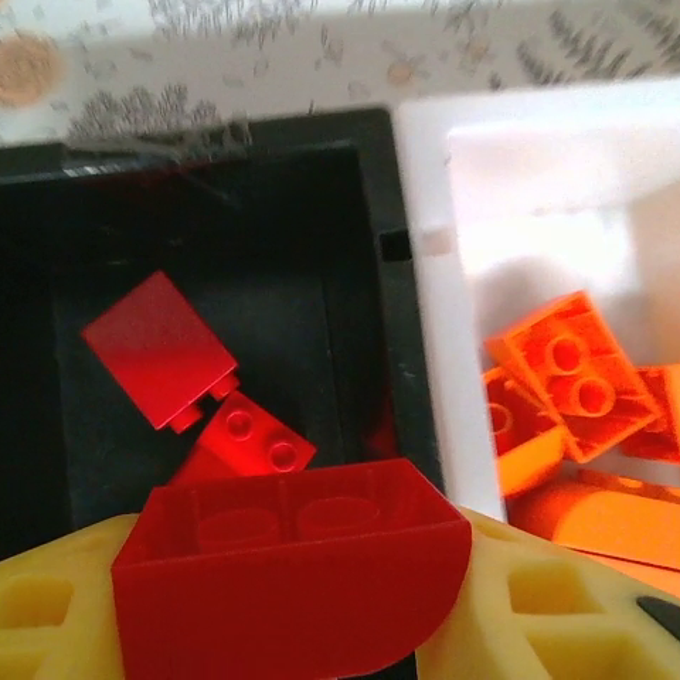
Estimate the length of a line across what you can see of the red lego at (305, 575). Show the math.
Real span ≈ 4.1 cm
Edge pixels: (115, 598), (470, 556)
Apparent span = √((470 − 115)² + (598 − 556)²) = 357 px
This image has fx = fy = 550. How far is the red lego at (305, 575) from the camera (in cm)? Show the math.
Depth = focal length × real span / apparent span = 550 × 4.1 / 357 = 6.3 cm
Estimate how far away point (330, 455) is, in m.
0.20
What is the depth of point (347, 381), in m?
0.19
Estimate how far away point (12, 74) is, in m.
0.21
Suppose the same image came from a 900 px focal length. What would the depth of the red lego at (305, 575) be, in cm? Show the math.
Depth = focal length × real span / apparent span = 900 × 4.1 / 357 = 10.3 cm
